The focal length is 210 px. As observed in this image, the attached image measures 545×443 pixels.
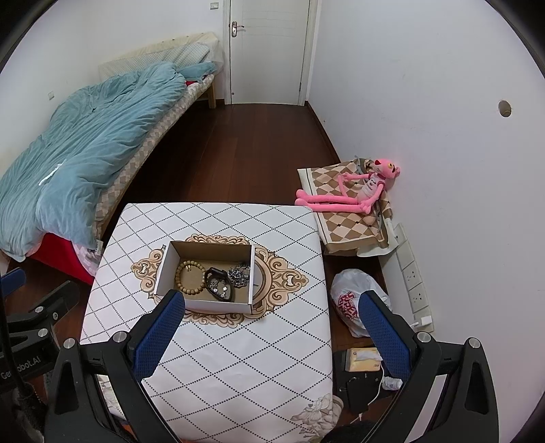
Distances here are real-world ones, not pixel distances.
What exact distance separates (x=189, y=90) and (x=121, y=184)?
1.026m

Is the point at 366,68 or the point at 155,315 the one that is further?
the point at 366,68

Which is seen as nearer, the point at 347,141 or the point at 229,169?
the point at 347,141

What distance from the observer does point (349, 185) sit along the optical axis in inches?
37.42

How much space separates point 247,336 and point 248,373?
74 mm

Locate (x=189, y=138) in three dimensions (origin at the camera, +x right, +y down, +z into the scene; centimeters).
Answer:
(-72.2, -82.1, 162.1)

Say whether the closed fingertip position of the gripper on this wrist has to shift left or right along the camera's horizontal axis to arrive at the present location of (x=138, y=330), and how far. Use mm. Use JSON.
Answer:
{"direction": "left", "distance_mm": 55}

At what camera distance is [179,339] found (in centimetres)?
34.8

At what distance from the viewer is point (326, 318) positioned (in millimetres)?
394

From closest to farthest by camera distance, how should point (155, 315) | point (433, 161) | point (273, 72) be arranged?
point (155, 315) < point (433, 161) < point (273, 72)

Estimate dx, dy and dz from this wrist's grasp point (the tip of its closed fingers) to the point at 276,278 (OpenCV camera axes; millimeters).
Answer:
(11, 63, 315)

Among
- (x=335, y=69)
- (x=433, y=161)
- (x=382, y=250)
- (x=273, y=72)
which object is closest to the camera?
(x=433, y=161)

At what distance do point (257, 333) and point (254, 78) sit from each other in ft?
7.979

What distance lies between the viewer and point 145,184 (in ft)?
4.088

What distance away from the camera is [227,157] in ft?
4.729

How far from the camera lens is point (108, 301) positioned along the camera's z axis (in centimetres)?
36.8

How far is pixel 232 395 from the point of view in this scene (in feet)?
0.958

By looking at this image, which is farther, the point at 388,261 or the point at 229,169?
the point at 229,169

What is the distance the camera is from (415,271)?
621 millimetres

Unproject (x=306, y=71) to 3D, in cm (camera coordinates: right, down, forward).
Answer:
(38.7, -176.9, 179.8)

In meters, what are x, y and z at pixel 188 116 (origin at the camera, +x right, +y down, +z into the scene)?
(-0.903, -1.257, 1.921)

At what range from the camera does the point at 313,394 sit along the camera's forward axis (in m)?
0.299

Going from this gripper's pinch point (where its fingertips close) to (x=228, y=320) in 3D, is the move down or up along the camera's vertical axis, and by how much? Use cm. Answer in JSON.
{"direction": "down", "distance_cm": 13.8}

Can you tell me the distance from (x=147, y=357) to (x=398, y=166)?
922 millimetres

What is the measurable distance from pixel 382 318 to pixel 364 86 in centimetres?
123.2

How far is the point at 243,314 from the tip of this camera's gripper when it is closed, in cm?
29.7

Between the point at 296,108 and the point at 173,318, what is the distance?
253.3 centimetres
